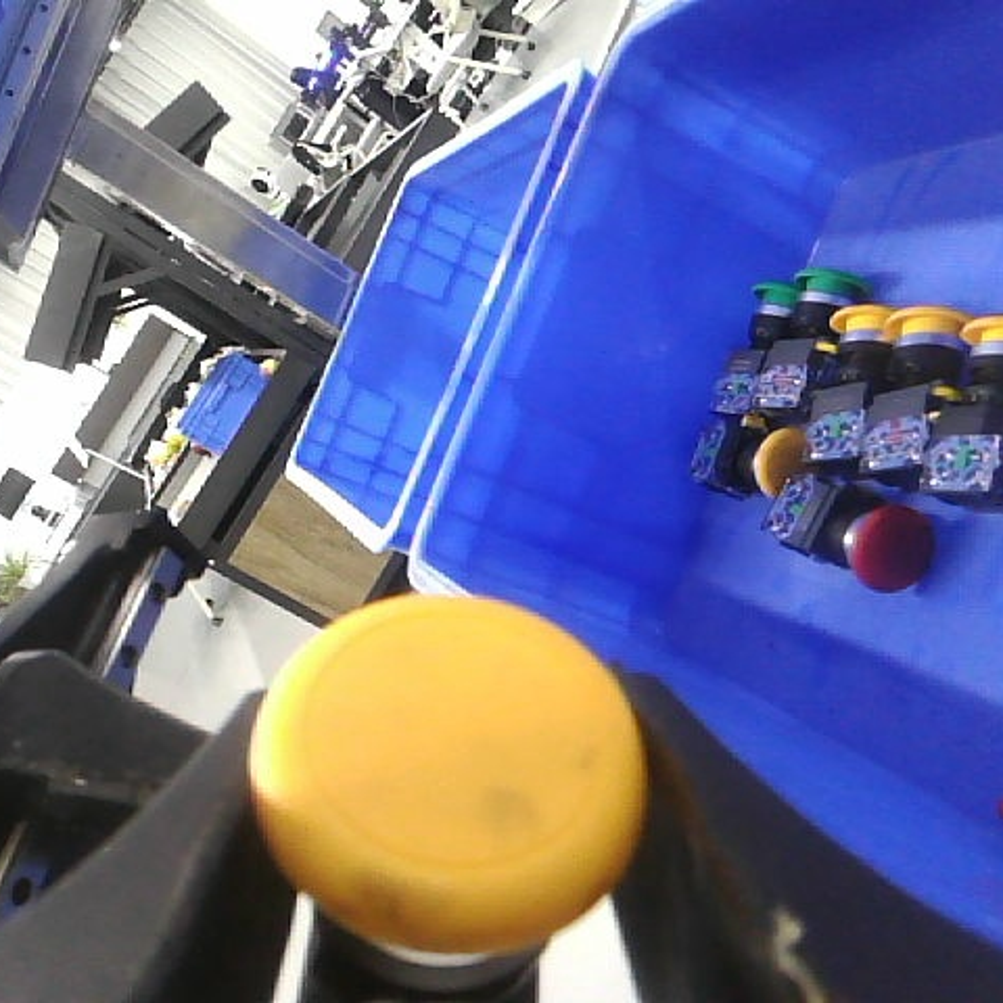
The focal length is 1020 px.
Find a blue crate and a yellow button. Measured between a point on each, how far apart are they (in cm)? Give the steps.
Blue crate: pixel (389, 402), depth ~ 99.1 cm
Yellow button: pixel (446, 757), depth ~ 8.8 cm
Gap in the image plane ~ 11.3 cm
Depth gap = 99.1 - 8.8 = 90.3 cm
Total distance = sqrt(gap in the image plane**2 + depth gap**2) = sqrt(11.3**2 + 90.3**2) = 91.0 cm
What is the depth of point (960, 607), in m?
0.403
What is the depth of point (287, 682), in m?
0.094
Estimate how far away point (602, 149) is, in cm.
57.8
